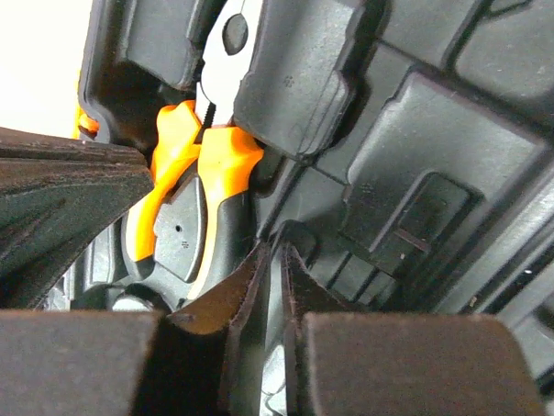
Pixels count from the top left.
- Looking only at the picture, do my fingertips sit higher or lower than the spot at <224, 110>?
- Lower
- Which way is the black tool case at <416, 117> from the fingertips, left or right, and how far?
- Right by 4.0 centimeters
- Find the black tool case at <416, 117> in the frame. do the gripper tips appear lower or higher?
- Lower
